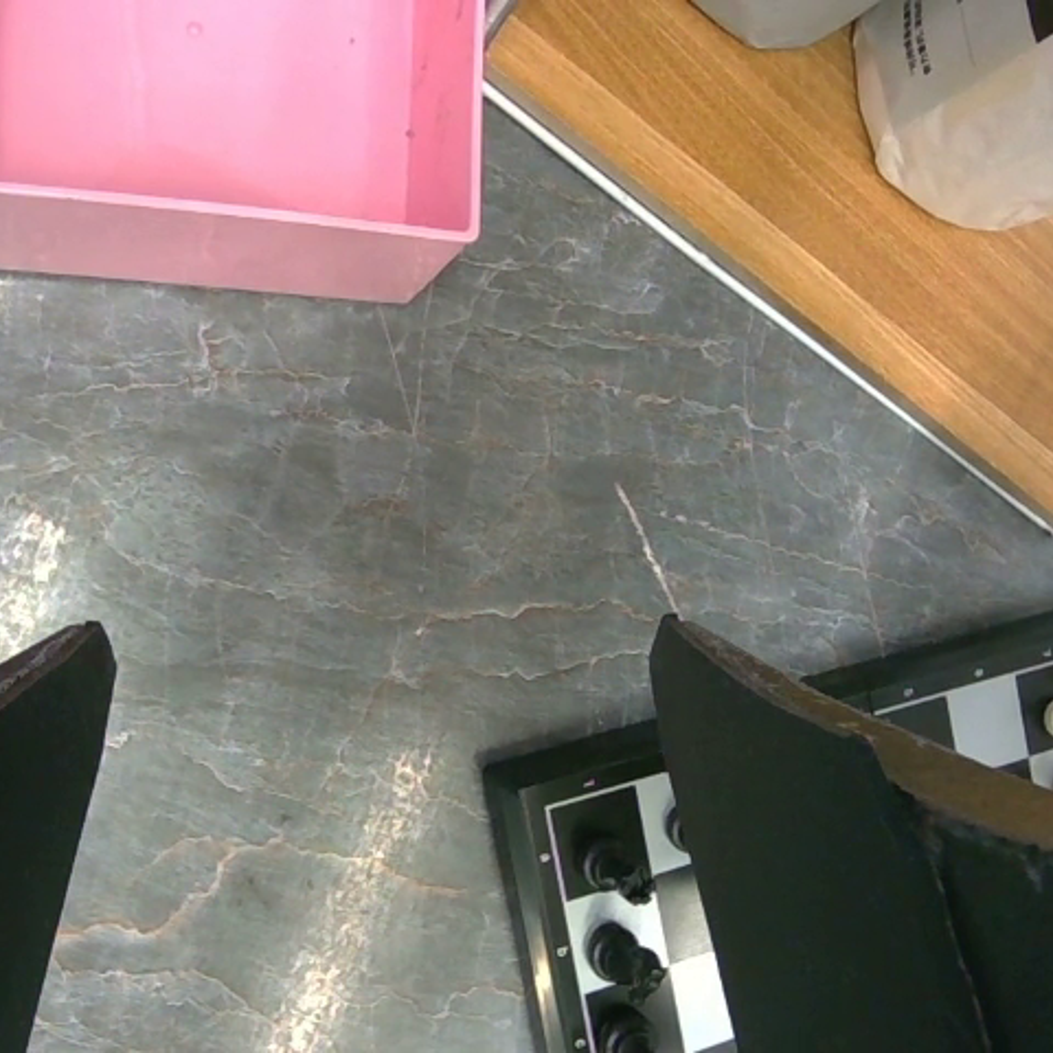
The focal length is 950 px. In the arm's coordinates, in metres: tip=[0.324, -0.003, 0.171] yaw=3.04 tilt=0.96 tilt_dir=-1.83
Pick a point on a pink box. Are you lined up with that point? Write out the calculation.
Pink box: pixel (224, 143)
Spot straight below the gripper: (270, 615)
Error right in the image ≈ -0.017 m
Error up in the image ≈ 0.151 m
Image right, in the arm's axes = (cos(yaw), sin(yaw)) = (cos(3.04), sin(3.04)) = (-0.995, 0.101)
Image up, in the arm's axes = (-sin(yaw), cos(yaw)) = (-0.101, -0.995)
Move = error right × image right + error up × image up = -0.017 × (-0.995, 0.101) + 0.151 × (-0.101, -0.995) = (0.002, -0.152) m
Goal = tip + move = (0.324, -0.003) + (0.002, -0.152) = (0.326, -0.155) m
Length of the move = √(0.002² + (-0.152)²) = 0.152 m
Lined up (within 0.02 m)? 0.152 ≥ 0.02, so no
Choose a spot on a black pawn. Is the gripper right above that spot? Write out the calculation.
Black pawn: pixel (626, 964)
Spot straight below the gripper: (270, 615)
Error right in the image ≈ 0.114 m
Error up in the image ≈ -0.114 m
Image right, in the arm's axes = (cos(yaw), sin(yaw)) = (cos(3.04), sin(3.04)) = (-0.995, 0.101)
Image up, in the arm's axes = (-sin(yaw), cos(yaw)) = (-0.101, -0.995)
Move = error right × image right + error up × image up = 0.114 × (-0.995, 0.101) + (-0.114) × (-0.101, -0.995) = (-0.102, 0.125) m
Goal = tip + move = (0.324, -0.003) + (-0.102, 0.125) = (0.222, 0.122) m
Length of the move = √((-0.102)² + 0.125²) = 0.161 m
Lined up (within 0.02 m)? 0.161 ≥ 0.02, so no
